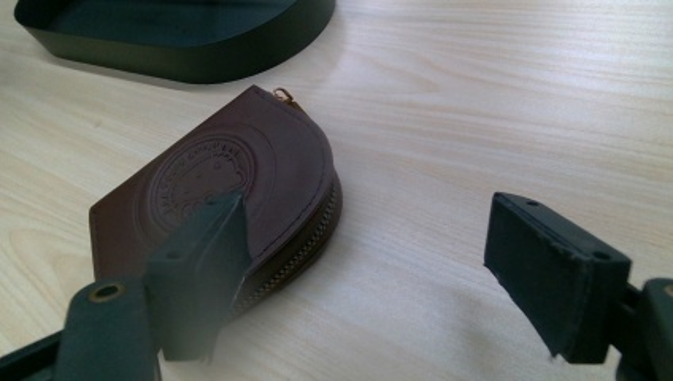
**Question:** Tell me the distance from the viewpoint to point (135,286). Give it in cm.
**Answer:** 6.2cm.

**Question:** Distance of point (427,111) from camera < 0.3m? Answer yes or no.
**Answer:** Yes.

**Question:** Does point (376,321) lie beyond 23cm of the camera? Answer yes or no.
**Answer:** No.

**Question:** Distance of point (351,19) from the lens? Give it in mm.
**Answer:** 243mm.

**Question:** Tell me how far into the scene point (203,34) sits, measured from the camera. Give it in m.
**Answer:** 0.267m.

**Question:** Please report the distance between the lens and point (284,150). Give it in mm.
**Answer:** 144mm.

